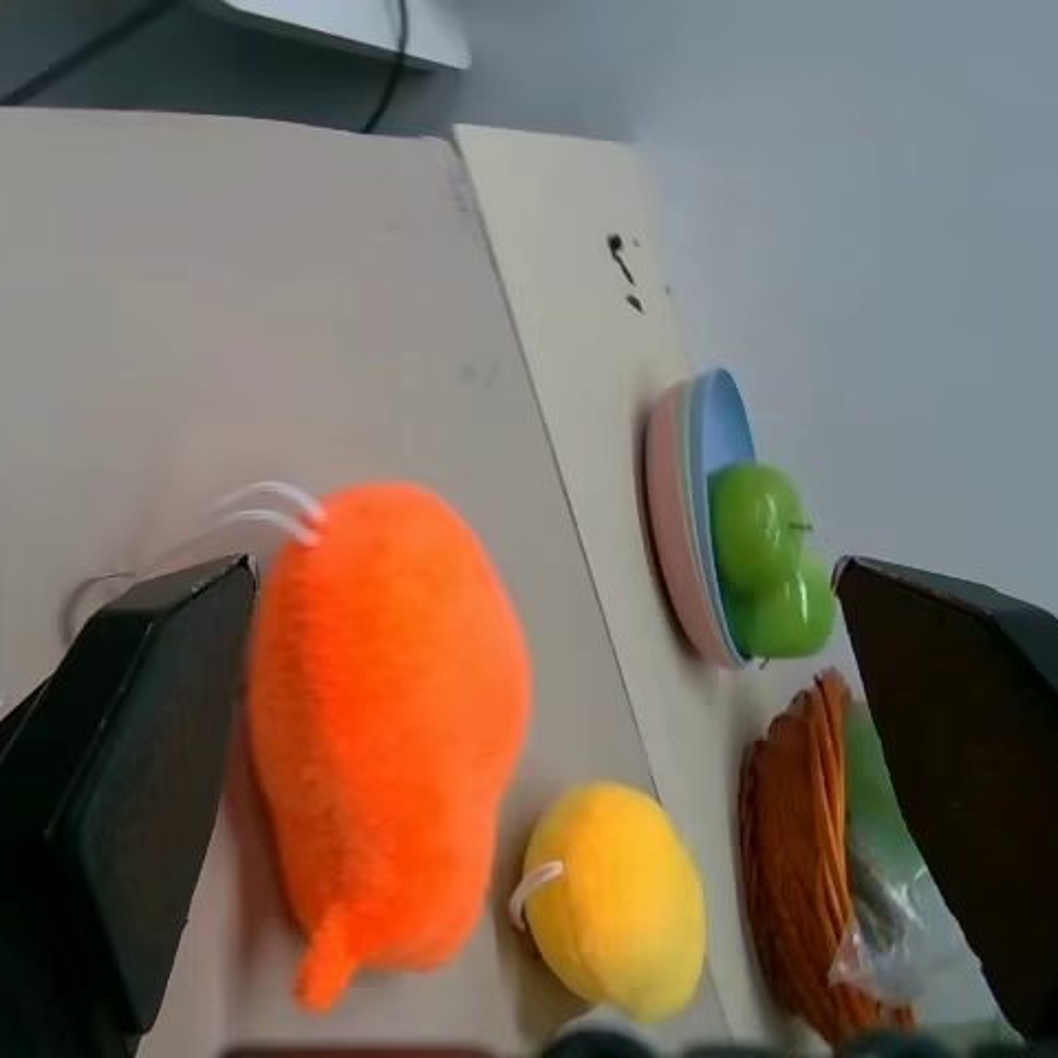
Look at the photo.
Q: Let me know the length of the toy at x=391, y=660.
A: about 9.9 cm
